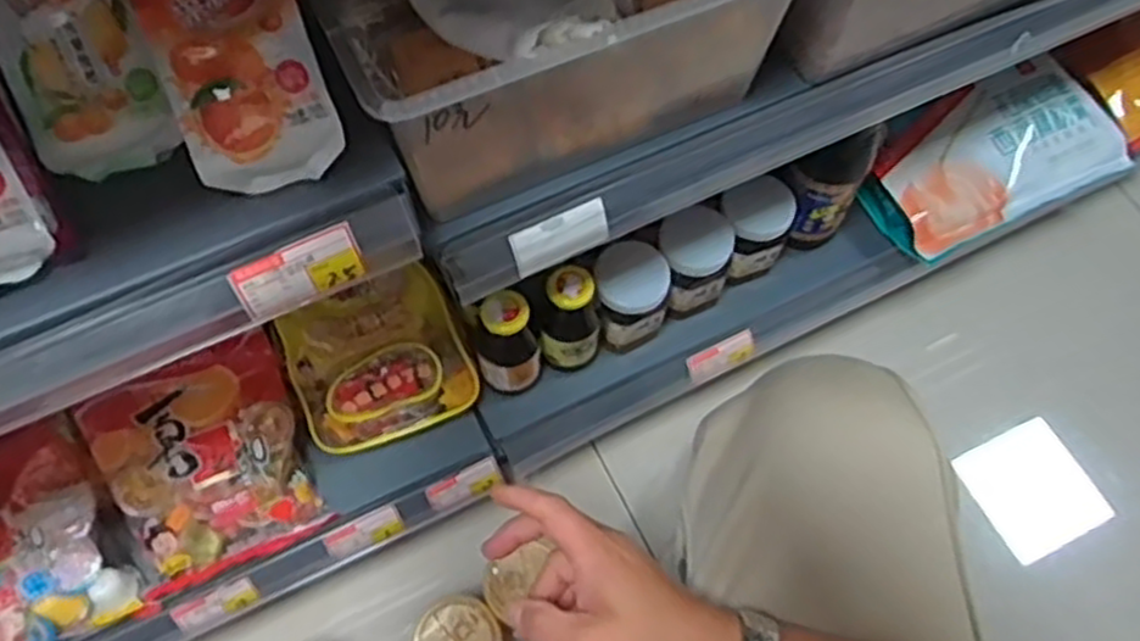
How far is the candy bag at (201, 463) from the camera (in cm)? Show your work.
Edge pixels: (172, 363), (251, 560)
Real size ≈ 18.9 cm
Size in pixels = √((251 − 172)² + (560 − 363)²) = 212 px
Focal length ≈ 850 px
Distance = focal length × real size / size in pixels = 850 × 18.9 / 212 = 75.8 cm
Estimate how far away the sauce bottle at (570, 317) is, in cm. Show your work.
Edge pixels: (571, 264), (571, 371)
Real size ≈ 10.1 cm
Size in pixels = 371 − 264 = 107 px
Distance = focal length × real size / size in pixels = 850 × 10.1 / 107 = 80.2 cm
